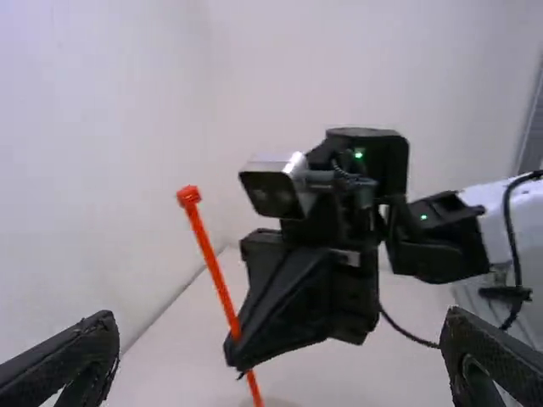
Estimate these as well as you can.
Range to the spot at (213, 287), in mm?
Around 874 mm.
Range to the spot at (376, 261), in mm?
Around 220 mm.
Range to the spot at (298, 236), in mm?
Around 232 mm.
